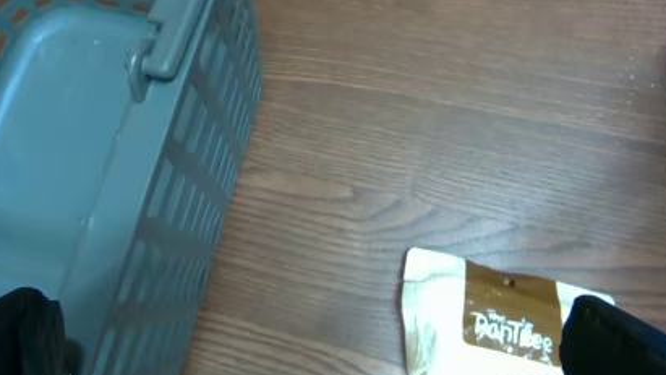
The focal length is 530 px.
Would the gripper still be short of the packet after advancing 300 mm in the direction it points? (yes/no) no
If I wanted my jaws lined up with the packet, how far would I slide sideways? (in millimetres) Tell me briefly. Maybe 126 mm right.
